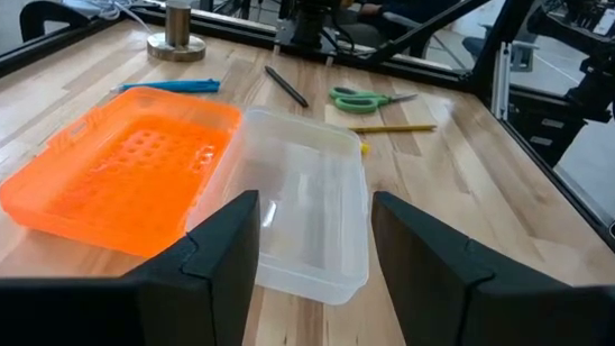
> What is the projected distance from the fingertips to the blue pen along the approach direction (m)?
0.416
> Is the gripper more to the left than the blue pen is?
no
